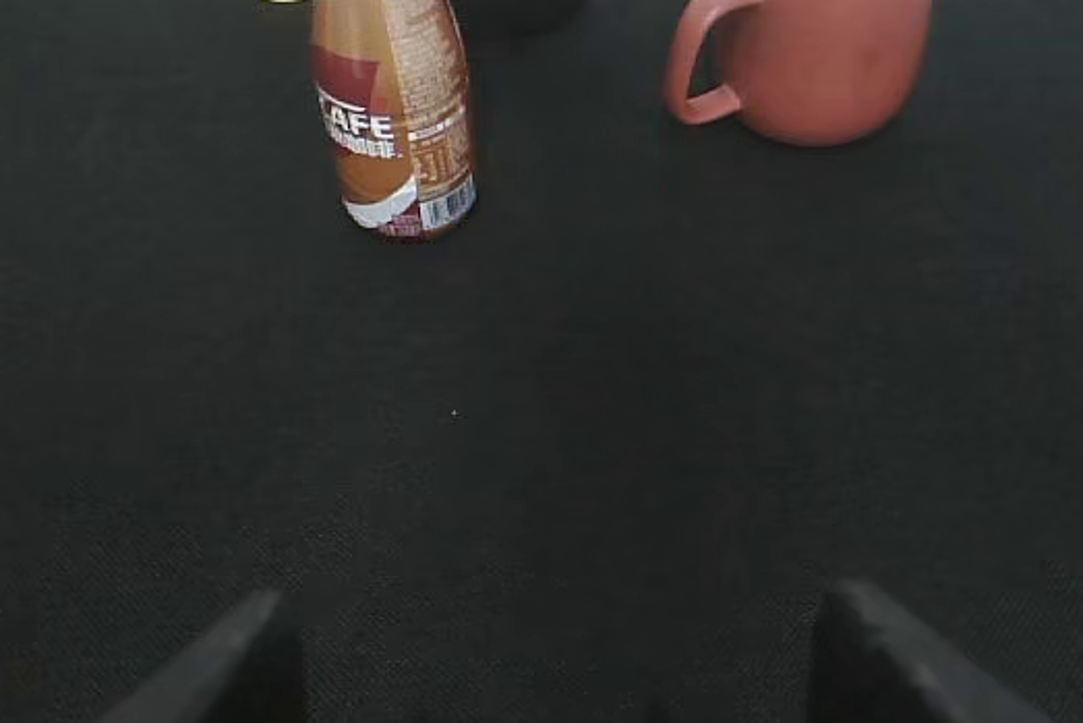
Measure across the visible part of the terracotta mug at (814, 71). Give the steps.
Actual span: about 9.8 cm
Edges: (667, 71), (918, 71)
Span in the image = 918 - 667 = 251 px
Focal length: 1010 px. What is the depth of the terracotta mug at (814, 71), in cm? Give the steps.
Distance = focal length * actual span / span in the image = 1010 * 9.8 / 251 = 39.4 cm
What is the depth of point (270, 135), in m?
0.437
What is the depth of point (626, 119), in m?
0.435
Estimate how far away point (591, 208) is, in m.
0.396
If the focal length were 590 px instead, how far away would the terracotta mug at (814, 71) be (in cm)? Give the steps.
Distance = focal length * actual span / span in the image = 590 * 9.8 / 251 = 23.0 cm
